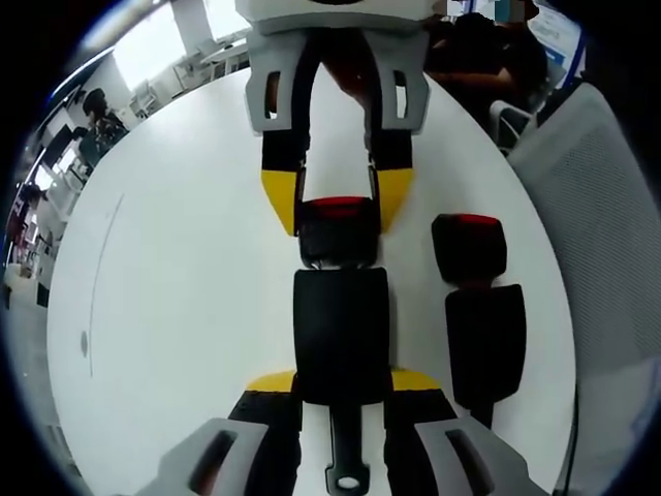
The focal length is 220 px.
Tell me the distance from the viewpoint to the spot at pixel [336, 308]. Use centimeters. It's about 10.4 cm away.
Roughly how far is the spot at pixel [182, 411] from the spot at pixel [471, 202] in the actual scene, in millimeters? Looks like 307 mm.
